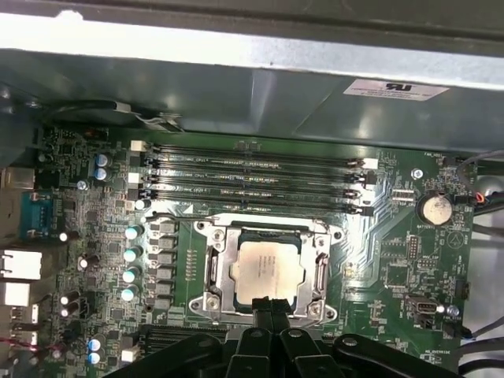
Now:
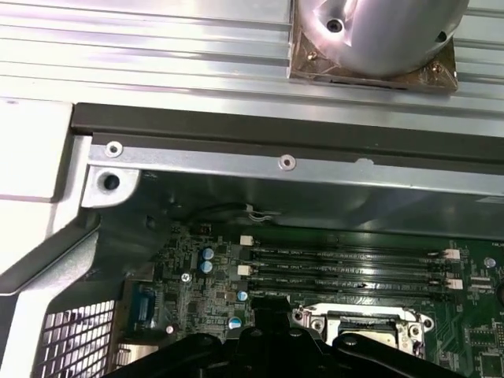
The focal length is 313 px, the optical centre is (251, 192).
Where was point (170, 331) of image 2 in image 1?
[64, 238]
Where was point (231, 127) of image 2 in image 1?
out of view
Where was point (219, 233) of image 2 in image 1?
[117, 138]
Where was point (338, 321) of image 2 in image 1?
[239, 231]
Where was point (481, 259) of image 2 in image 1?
[408, 170]
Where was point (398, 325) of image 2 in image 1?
[302, 236]
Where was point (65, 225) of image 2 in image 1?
out of view
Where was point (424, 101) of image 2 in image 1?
out of view
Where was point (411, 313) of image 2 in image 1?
[321, 225]
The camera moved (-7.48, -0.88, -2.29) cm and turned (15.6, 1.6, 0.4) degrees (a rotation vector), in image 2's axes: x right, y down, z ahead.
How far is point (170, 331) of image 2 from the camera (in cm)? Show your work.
In image 1: (64, 238)
Lens distortion: small
Corrected for the turn = (64, 238) rotated by (-15.6, -1.6, -0.4) degrees = (36, 334)
Shift in x = 36 - 170 = -134 px
Pixels from centre = 36 - 251 = -215 px
Depth = (focal length · move right - pixels from centre · move ahead) / shift = (313 · (-7.48) - (-215) · (-2.29)) / (-134) = (-2341.24 - 492.35) / (-134) = -2833.59 / (-134) = 21.1 cm
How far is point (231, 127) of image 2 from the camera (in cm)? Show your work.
In image 1: out of view, so can't triangulate
Depth by eye ≈ 9.3 cm
